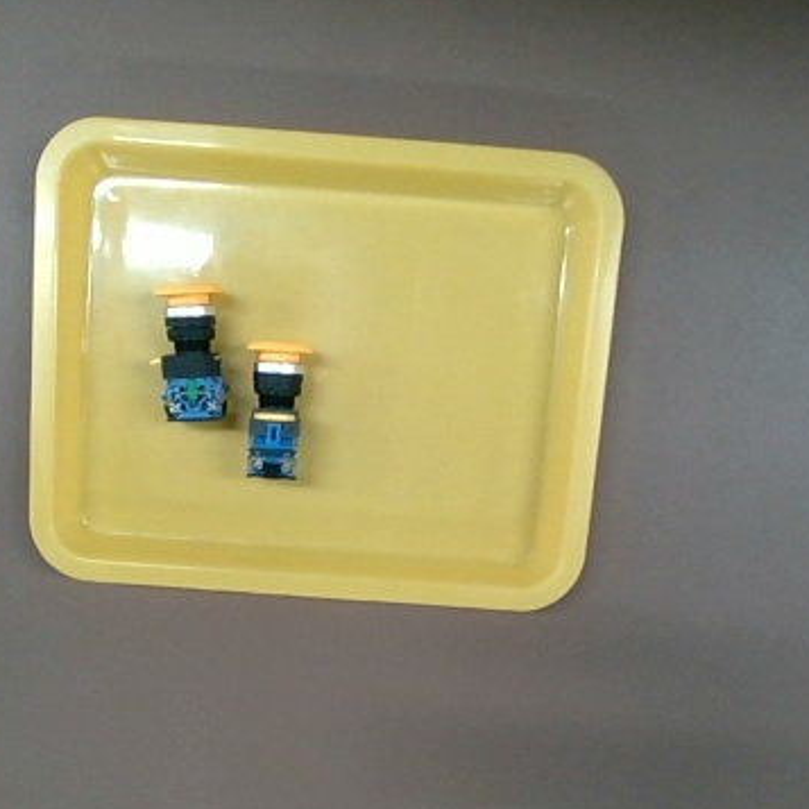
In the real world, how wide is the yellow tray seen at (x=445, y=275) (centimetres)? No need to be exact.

33

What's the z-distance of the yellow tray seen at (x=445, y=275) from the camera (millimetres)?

526

